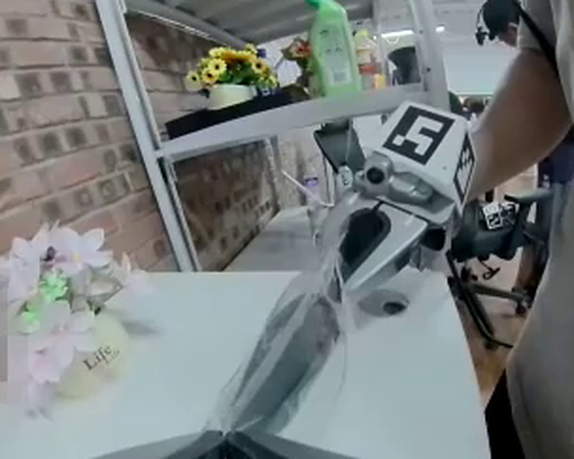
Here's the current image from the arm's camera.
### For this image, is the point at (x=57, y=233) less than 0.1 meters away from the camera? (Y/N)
N

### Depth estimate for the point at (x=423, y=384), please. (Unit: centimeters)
Close to 24.2 centimeters.

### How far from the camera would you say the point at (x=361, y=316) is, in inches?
Roughly 14.0 inches from the viewpoint.

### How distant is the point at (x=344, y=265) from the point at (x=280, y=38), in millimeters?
Looks like 1361 millimeters.

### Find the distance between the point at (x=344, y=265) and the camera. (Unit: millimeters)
Looks like 266 millimeters.

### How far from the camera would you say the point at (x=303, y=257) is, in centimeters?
Roughly 92.5 centimeters.

